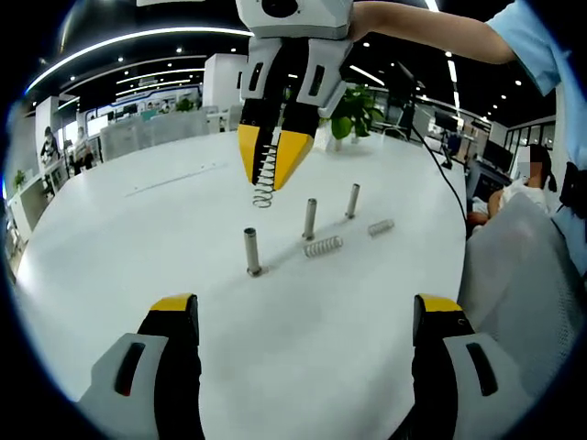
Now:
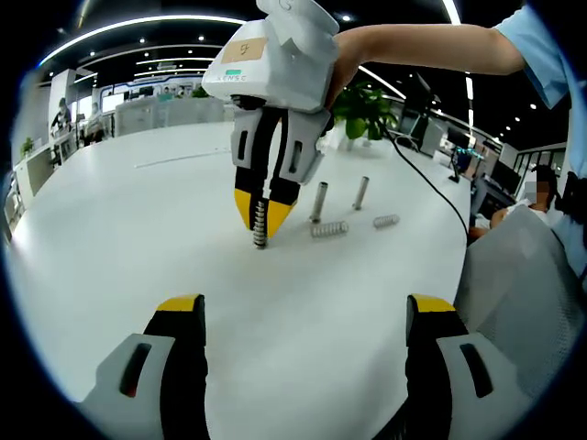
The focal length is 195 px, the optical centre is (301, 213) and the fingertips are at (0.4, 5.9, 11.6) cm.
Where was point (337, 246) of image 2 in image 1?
[333, 263]
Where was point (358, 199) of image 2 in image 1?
[350, 208]
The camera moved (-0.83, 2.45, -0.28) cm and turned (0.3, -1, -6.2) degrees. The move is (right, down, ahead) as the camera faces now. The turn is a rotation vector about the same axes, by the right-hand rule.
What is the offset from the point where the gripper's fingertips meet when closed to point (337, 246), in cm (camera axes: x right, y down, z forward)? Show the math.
Match in image 1: (333, 263)
Lens distortion: small
Corrected for the turn = (333, 263) rotated by (-0.3, 1, 6.2) degrees = (331, 268)
Disparity in y = 268 - 246 = 22 px
Pixels from centre = 268 - 213 = 55 px
Depth = (focal length × move down - pixels from centre × move ahead) / disparity = (195 × 2.45 - 55 × (-0.28)) / 22 = (477.75 - (-15.4)) / 22 = 493.15 / 22 = 22.4 cm
Right of the camera ≈ 4.3 cm
Down from the camera ≈ 3.9 cm
From the fingertips = (right, down, depth) - fingertips = (4.3, 3.9, 22.4) - (0.4, 5.9, 11.6) = (3.9, -2.0, 10.8) cm
Would closing now pinch that exact spot? no
